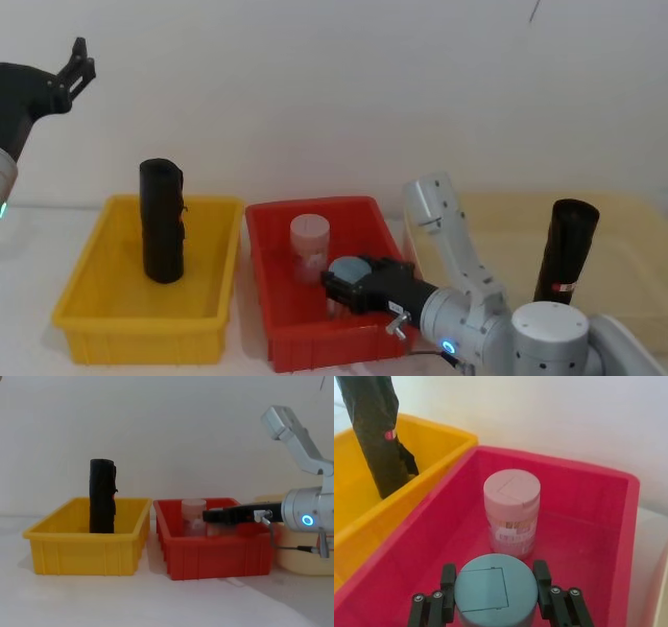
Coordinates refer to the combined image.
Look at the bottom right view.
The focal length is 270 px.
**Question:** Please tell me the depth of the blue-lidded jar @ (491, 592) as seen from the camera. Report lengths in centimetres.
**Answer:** 15.2 centimetres

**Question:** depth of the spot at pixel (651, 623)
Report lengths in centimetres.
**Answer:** 16.2 centimetres

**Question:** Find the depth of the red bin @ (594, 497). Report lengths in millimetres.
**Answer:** 282 millimetres

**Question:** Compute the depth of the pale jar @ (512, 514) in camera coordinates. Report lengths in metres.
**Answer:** 0.217 metres

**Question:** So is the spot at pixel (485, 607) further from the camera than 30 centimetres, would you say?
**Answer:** No

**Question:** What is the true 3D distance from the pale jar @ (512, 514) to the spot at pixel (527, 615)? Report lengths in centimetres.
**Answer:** 8.9 centimetres

